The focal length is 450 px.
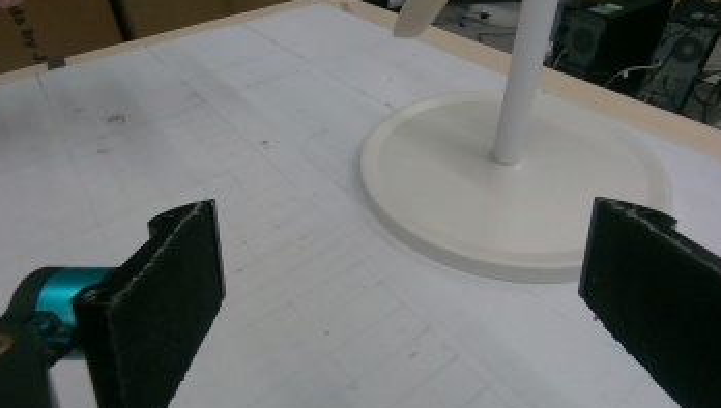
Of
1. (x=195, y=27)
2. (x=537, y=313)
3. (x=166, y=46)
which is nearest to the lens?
(x=537, y=313)

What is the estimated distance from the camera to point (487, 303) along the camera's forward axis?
0.784 ft

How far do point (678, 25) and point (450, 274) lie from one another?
5.347 ft

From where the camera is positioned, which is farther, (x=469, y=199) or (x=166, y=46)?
(x=166, y=46)

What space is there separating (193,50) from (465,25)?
229.3 cm

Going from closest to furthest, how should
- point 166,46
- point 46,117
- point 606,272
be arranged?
point 606,272
point 46,117
point 166,46

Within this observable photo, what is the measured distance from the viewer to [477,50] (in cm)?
50.8

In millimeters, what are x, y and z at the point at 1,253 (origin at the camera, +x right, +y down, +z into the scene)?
(-230, 32, 283)

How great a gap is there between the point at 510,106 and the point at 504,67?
0.678 ft

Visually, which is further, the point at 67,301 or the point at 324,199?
the point at 324,199

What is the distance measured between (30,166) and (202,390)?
274 mm

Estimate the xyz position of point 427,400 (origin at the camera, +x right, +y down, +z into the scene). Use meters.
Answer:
(0.030, 0.087, 0.200)

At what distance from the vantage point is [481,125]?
14.05 inches

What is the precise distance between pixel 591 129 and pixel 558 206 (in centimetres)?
10.5

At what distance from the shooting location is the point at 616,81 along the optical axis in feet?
5.203

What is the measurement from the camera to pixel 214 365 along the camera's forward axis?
21.6 centimetres

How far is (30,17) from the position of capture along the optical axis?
4.926ft

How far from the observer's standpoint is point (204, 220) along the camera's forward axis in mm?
95

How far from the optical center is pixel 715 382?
6.7cm

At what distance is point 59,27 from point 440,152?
5.796 feet

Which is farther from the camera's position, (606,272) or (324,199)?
(324,199)

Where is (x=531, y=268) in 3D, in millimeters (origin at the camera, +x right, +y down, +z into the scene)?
(92, 34, 243)

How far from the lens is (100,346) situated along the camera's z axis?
0.063 meters
